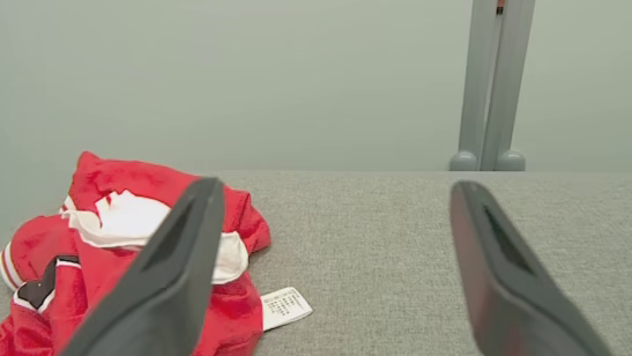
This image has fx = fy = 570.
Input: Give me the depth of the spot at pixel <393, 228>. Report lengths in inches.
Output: 15.9 inches.
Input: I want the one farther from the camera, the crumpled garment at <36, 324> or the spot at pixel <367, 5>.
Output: The spot at pixel <367, 5>.
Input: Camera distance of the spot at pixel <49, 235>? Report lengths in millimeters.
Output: 341 millimeters.
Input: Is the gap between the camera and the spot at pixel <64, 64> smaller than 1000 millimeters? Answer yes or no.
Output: Yes.
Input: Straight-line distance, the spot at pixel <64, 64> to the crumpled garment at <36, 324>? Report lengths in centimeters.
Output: 57.1 centimeters.
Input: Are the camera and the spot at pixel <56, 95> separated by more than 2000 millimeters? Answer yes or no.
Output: No.
